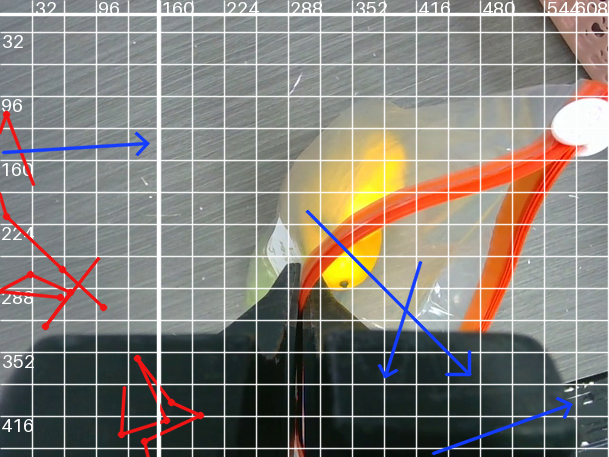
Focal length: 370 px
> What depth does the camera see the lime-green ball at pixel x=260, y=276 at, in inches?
It's 15.2 in away.
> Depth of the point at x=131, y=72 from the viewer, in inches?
Around 15.3 in.
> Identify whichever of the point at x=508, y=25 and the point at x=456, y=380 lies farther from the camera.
That would be the point at x=508, y=25.
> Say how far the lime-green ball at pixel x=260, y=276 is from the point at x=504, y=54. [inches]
Around 12.9 in.
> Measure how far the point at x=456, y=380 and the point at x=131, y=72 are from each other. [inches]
The distance is about 17.5 in.
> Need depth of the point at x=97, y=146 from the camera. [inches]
15.6 in.
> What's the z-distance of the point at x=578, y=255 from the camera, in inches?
It's roughly 14.4 in from the lens.
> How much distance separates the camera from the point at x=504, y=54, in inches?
Estimated at 14.3 in.
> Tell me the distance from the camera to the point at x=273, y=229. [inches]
It's roughly 15.1 in from the lens.
